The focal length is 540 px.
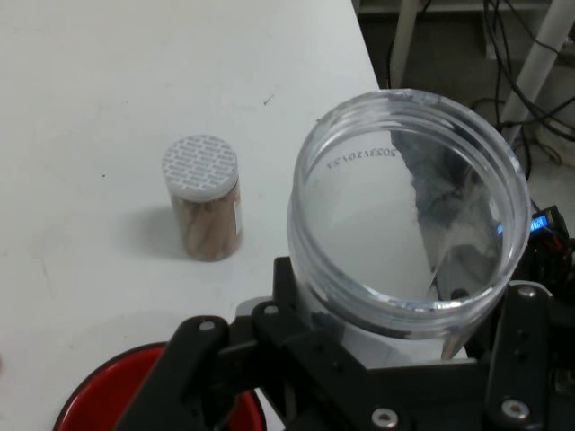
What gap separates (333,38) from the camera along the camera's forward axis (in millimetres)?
750

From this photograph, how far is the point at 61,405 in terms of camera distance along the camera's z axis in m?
0.461

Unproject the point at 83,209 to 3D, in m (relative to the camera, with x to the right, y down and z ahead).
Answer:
(-0.216, -0.006, 0.575)

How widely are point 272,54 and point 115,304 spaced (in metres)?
0.395

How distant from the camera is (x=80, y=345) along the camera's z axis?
491 millimetres

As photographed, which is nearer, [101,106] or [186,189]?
[186,189]

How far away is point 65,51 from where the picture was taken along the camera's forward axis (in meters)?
0.717

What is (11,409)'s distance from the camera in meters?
0.458

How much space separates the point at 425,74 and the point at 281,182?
3.434ft

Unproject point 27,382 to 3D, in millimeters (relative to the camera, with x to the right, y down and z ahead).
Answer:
(-224, 144, 471)

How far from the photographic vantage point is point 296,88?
2.269ft

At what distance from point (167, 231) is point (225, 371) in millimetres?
444

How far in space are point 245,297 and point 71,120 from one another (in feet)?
1.032

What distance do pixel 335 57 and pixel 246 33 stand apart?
0.425ft

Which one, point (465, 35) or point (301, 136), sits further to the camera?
point (465, 35)

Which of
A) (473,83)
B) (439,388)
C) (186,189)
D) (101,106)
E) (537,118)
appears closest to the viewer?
(439,388)

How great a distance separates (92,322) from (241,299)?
13.7 cm

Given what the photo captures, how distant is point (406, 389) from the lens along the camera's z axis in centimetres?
11.3

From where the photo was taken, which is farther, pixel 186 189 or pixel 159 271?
pixel 159 271

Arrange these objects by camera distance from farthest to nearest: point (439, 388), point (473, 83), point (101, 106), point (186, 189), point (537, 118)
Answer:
point (473, 83) > point (537, 118) > point (101, 106) > point (186, 189) > point (439, 388)

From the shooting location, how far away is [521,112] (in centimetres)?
81.0

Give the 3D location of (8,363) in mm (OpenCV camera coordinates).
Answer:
(-245, 130, 480)

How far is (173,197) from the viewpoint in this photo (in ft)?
1.538
